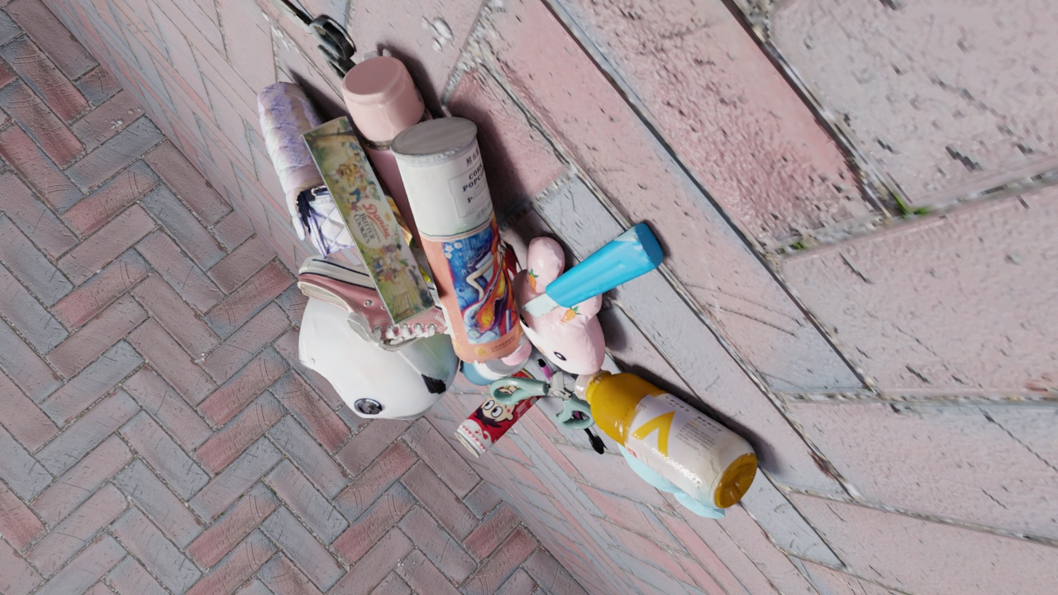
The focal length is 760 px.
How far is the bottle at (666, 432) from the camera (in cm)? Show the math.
Opposite edges: (580, 376), (748, 488)
Actual size ≈ 18.7 cm
Size in pixels = sqrt((748 - 580)^2 + (488 - 376)^2) = 202 px
Distance = focal length * actual size / size in pixels = 760 * 18.7 / 202 = 70.4 cm
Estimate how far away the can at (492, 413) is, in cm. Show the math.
Opposite edges: (461, 443), (532, 375)
Actual size ≈ 14.0 cm
Size in pixels = sqrt((532 - 461)^2 + (443 - 375)^2) = 98 px
Distance = focal length * actual size / size in pixels = 760 * 14.0 / 98 = 108.6 cm
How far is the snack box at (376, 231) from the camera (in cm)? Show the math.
Opposite edges: (323, 123), (417, 314)
Actual size ≈ 20.4 cm
Size in pixels = sqrt((417 - 323)^2 + (314 - 123)^2) = 213 px
Distance = focal length * actual size / size in pixels = 760 * 20.4 / 213 = 72.8 cm
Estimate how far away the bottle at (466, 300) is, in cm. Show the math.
Opposite edges: (462, 232), (501, 358)
Actual size ≈ 14.9 cm
Size in pixels = sqrt((501 - 462)^2 + (358 - 232)^2) = 132 px
Distance = focal length * actual size / size in pixels = 760 * 14.9 / 132 = 85.8 cm
